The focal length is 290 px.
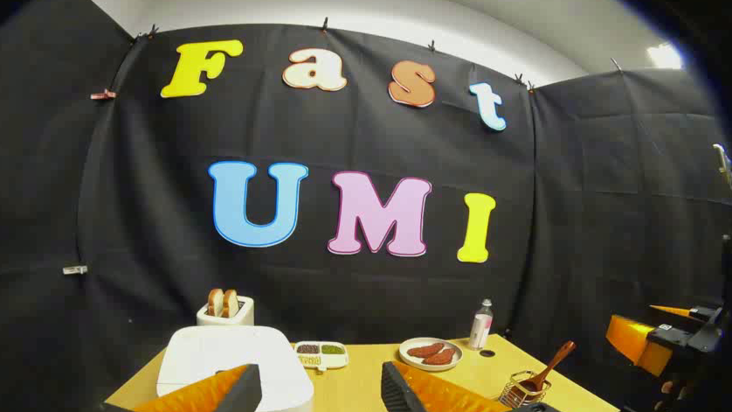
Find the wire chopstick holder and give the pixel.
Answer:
[521,396]

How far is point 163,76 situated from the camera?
30.74 inches

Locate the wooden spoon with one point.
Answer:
(555,365)

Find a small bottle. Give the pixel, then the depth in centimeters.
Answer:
(479,324), 76.9 centimeters

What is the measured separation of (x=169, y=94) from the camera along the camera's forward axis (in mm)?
788

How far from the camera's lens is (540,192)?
1.01 m

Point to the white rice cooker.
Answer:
(277, 394)

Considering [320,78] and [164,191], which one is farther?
[320,78]

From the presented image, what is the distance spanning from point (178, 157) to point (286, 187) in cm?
41.2

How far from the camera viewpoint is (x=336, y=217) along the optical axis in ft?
3.01

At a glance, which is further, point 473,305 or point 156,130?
point 473,305

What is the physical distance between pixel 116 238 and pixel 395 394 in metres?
1.05

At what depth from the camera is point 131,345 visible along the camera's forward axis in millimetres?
631

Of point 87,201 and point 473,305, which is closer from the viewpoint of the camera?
point 87,201

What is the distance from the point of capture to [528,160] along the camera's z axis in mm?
1082

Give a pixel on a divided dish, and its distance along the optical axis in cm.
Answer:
(321, 353), 68.6 cm

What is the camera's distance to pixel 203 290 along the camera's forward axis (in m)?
0.78

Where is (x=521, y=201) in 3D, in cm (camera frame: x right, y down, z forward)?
(66.8, -4.2, 106.7)

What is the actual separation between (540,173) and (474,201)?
36.1 cm

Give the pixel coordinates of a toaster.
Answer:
(239, 318)

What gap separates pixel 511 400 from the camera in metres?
0.39

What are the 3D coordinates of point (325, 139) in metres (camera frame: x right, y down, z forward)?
(-0.132, -0.261, 0.927)

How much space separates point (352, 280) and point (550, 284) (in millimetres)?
791
